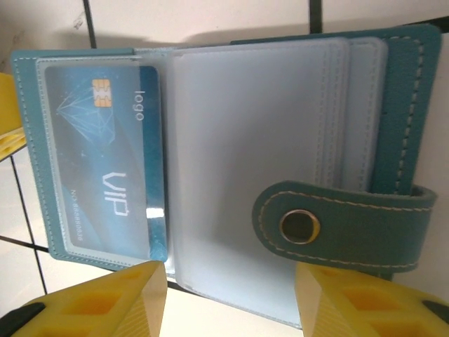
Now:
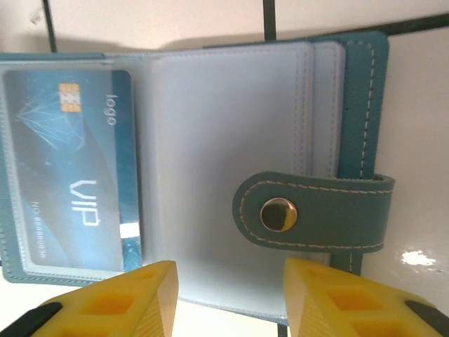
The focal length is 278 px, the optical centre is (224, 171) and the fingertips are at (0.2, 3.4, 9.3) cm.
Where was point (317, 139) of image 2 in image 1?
[349, 144]
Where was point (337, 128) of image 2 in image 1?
[372, 133]
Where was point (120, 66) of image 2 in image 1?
[147, 61]
